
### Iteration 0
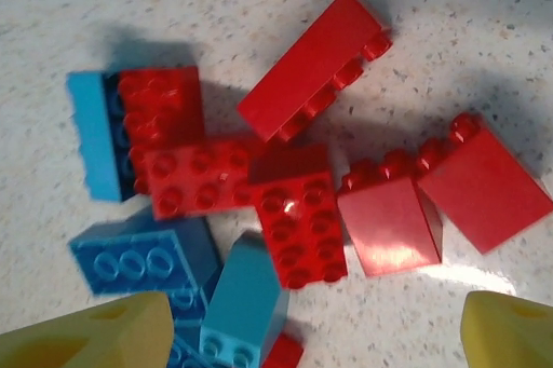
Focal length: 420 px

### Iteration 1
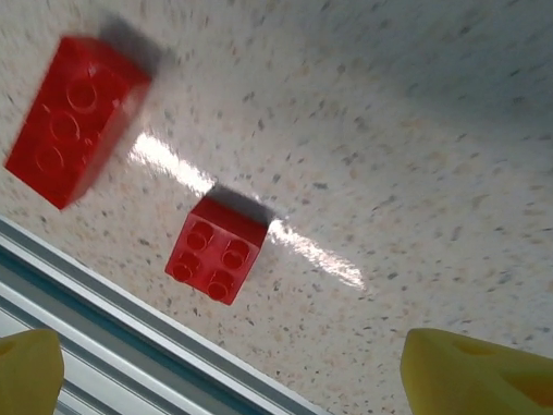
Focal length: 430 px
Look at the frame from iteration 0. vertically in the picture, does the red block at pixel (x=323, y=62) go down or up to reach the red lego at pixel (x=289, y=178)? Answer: Down
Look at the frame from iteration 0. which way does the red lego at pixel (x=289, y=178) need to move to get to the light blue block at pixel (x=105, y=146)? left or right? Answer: Left
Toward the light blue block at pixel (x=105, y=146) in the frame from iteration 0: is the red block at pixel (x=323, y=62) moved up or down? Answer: Down
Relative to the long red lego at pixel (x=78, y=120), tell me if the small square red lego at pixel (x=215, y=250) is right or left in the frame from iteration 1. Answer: Right
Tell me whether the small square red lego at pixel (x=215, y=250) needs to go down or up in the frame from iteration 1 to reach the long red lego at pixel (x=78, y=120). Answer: Up
